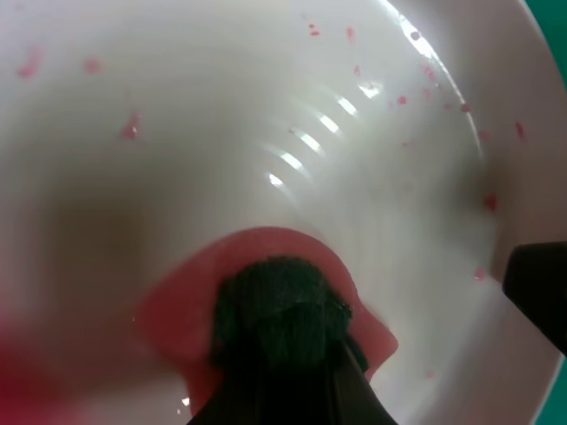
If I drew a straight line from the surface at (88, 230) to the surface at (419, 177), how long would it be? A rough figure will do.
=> Around 0.09 meters
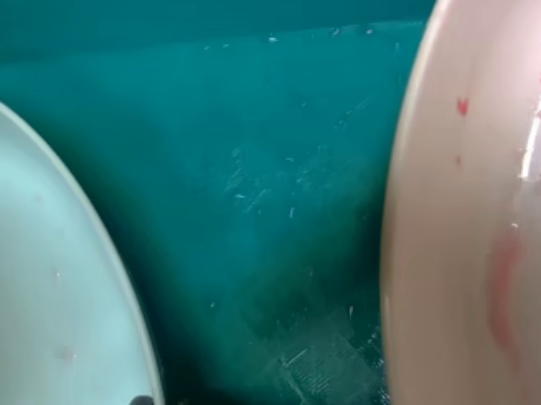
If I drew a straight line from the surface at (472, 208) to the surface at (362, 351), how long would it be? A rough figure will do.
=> Around 0.03 meters
